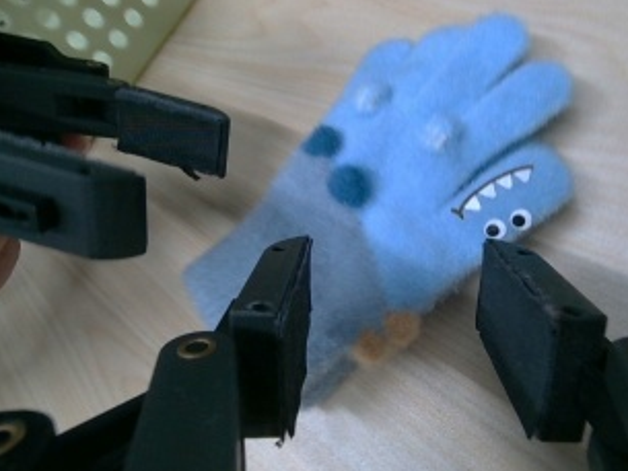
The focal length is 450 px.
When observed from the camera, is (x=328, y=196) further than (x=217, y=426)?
Yes

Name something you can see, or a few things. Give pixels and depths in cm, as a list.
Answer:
- glove (421, 186): 13.0 cm

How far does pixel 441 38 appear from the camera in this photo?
14.9 cm

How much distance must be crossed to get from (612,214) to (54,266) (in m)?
0.266

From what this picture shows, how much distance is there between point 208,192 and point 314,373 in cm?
11.6

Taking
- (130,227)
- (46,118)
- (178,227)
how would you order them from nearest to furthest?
1. (130,227)
2. (46,118)
3. (178,227)

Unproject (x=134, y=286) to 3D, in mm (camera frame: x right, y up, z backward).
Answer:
(-82, -24, -213)

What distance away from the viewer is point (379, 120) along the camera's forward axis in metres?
0.145

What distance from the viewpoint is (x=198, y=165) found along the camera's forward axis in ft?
0.551

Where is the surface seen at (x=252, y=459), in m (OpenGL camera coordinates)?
(-0.020, -0.074, -0.148)

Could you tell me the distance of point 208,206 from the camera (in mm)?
205

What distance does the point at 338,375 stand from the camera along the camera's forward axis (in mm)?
134

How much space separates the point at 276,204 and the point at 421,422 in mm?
81

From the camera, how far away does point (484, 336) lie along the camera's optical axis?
0.095 meters

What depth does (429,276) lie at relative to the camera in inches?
4.83

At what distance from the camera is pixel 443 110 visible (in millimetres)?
135

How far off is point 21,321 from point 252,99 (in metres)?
0.174

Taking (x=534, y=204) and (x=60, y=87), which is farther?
(x=60, y=87)
